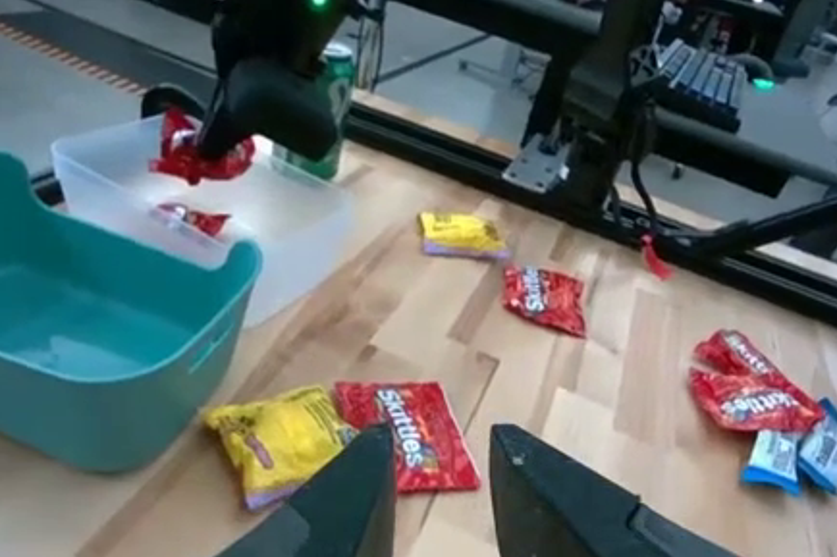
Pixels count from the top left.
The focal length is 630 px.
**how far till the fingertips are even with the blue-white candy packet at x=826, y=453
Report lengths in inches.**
Roughly 11.0 in

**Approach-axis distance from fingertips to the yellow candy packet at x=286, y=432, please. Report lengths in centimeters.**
Roughly 19.7 cm

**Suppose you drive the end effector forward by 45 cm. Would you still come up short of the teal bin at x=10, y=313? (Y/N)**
N

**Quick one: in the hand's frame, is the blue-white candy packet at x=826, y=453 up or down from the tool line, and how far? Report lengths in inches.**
6.4 in down

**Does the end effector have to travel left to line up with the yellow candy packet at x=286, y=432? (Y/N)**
Y

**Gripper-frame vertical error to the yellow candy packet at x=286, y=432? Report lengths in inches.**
4.0 in down

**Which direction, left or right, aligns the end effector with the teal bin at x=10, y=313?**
Left

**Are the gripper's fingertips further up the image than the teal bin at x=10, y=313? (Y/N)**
N

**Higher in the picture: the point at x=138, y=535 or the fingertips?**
The fingertips

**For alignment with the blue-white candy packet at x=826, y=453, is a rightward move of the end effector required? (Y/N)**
Y

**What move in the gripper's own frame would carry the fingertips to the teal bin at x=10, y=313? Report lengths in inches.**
9.4 in left, 2.2 in down, 10.3 in forward

